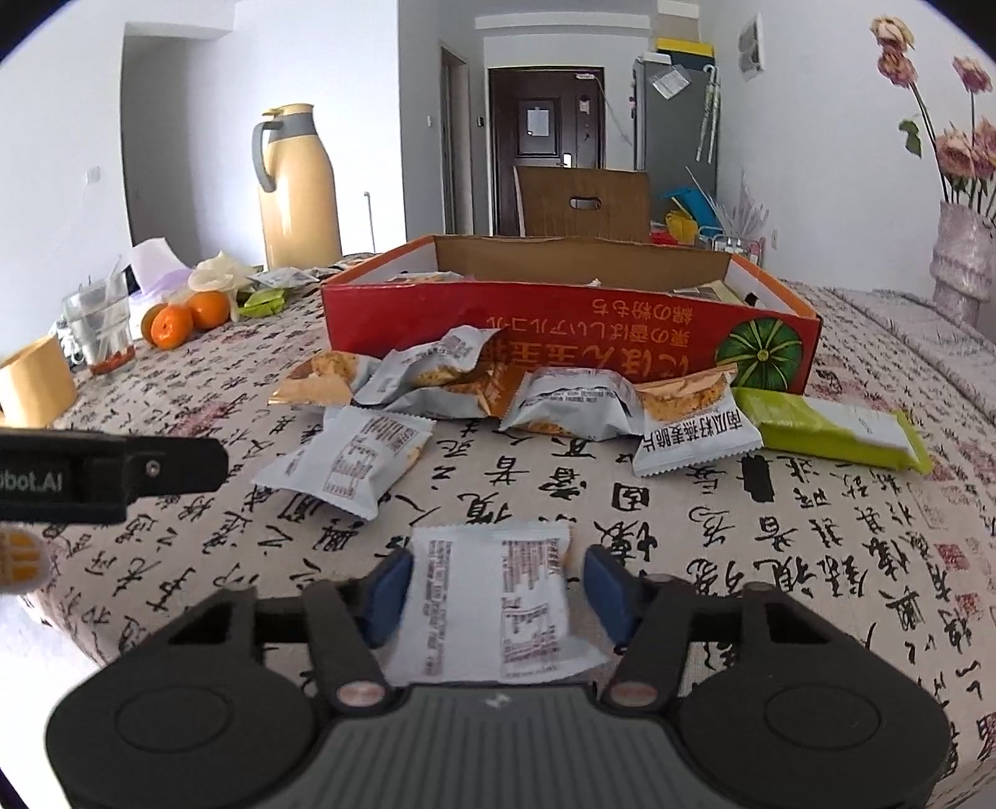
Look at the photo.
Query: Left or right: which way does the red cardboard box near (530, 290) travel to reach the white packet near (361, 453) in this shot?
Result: left
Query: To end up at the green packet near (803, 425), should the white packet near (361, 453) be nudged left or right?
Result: right
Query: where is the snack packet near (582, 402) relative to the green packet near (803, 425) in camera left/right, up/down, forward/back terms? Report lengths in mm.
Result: left by 123, up by 11 and forward by 21
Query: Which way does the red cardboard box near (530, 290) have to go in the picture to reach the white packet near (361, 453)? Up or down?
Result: down
